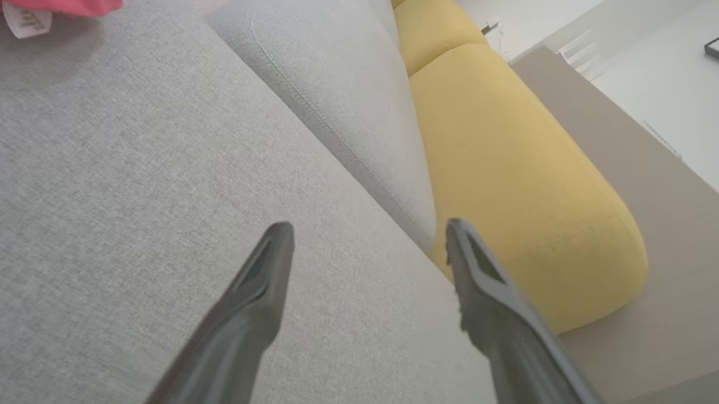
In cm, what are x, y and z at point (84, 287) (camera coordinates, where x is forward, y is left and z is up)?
(16.3, 11.6, -3.6)

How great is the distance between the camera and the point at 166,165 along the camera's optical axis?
230 mm

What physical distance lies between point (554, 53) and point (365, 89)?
1324 millimetres

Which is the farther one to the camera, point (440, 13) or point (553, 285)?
point (440, 13)

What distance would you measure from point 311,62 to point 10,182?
50.2 centimetres

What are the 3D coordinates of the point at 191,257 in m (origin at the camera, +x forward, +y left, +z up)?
(0.213, 0.092, -0.030)

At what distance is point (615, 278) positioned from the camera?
0.733m

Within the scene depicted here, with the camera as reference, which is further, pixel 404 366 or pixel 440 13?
pixel 440 13

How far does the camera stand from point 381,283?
1.213 feet

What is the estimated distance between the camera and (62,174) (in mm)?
177

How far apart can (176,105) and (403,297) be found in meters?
0.270

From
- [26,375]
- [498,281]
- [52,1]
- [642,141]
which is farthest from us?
[642,141]

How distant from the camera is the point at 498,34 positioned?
6.905ft

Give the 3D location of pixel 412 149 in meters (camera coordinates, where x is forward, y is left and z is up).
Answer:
(0.850, -0.117, 0.115)

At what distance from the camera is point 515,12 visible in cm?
216.8

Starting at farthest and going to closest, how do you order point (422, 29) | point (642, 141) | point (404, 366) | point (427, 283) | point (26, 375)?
point (422, 29)
point (642, 141)
point (427, 283)
point (404, 366)
point (26, 375)

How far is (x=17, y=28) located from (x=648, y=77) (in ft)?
6.658

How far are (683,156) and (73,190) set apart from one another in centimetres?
164.0

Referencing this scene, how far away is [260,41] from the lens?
1.808 feet

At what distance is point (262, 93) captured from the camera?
398mm

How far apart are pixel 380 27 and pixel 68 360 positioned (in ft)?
4.593

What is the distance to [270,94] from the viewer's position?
0.417 metres
